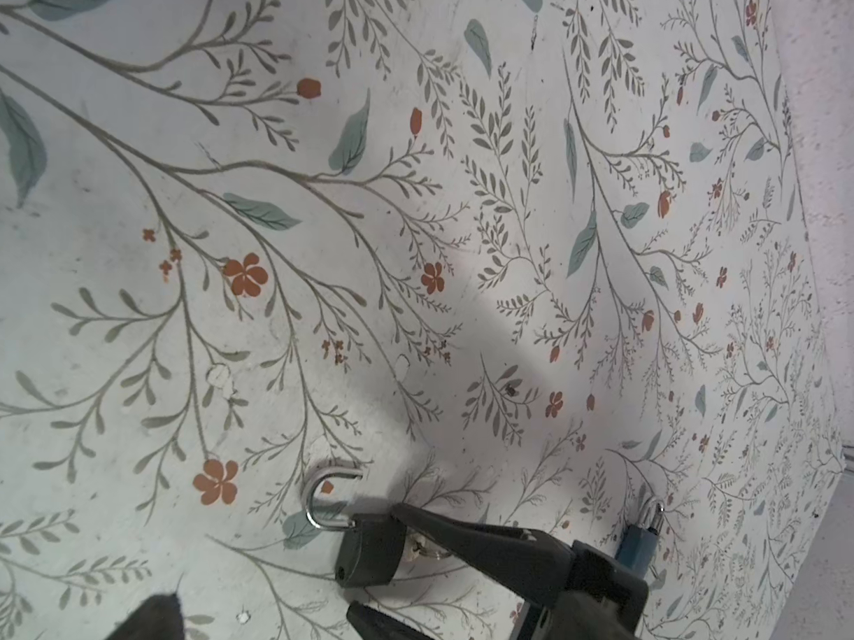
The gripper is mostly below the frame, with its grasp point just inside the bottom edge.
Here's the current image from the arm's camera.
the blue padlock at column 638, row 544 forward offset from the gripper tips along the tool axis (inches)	7.9
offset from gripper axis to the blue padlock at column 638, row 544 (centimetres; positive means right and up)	[21.5, -20.2]
